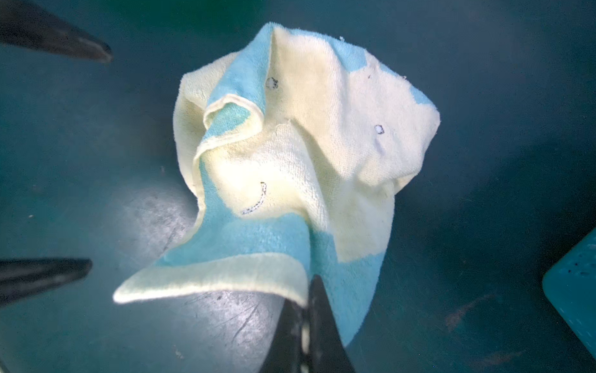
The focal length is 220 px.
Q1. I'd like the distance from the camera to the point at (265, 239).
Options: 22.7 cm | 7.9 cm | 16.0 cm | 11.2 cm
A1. 11.2 cm

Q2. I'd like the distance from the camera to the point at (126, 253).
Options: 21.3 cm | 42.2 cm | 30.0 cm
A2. 21.3 cm

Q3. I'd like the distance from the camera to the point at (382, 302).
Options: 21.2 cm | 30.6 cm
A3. 21.2 cm

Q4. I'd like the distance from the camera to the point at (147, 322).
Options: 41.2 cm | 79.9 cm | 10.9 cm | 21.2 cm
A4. 21.2 cm

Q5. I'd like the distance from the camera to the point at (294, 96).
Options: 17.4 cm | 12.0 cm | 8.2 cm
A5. 17.4 cm

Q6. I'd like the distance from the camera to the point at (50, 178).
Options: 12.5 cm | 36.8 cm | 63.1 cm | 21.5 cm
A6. 21.5 cm

